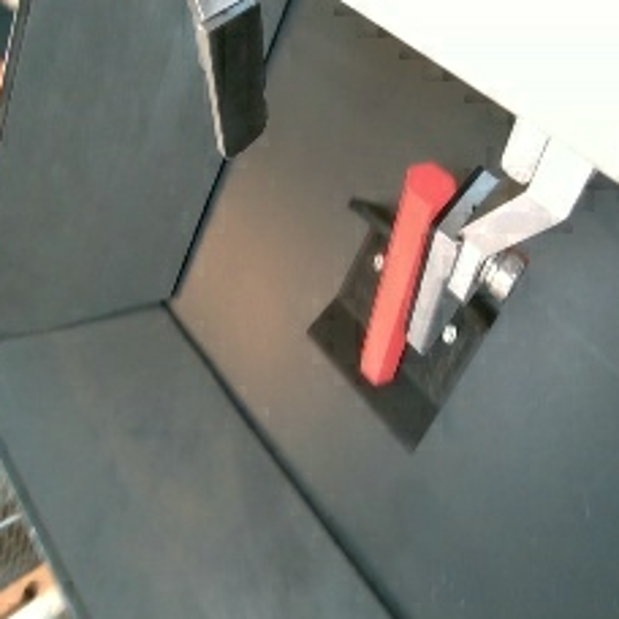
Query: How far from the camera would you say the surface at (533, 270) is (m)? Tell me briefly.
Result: The range from the camera to the surface at (533, 270) is 0.328 m.
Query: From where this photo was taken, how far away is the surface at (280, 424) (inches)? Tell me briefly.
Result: The camera sees the surface at (280, 424) at a depth of 17.7 in.
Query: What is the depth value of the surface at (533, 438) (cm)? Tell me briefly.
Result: In camera coordinates, the surface at (533, 438) has a depth of 33.6 cm.
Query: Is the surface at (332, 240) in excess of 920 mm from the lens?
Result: no
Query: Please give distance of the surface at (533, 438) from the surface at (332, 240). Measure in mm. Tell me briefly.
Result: Straight-line distance, the surface at (533, 438) to the surface at (332, 240): 212 mm.
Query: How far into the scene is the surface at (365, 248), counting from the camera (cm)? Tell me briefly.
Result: From the viewpoint of this photo, the surface at (365, 248) is 38.3 cm away.
